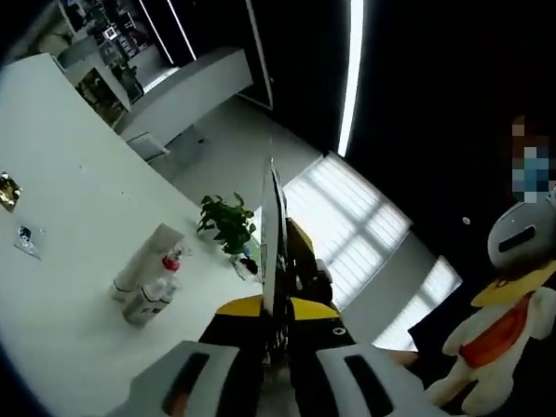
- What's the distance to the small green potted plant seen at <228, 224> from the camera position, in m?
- Roughly 1.040 m
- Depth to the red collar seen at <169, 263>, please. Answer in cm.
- Roughly 29.4 cm
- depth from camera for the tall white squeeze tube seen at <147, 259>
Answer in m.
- Roughly 0.247 m
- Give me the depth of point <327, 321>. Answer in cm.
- Roughly 7.9 cm
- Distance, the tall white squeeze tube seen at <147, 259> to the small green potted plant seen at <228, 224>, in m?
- Roughly 0.796 m
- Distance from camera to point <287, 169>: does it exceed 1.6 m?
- Yep
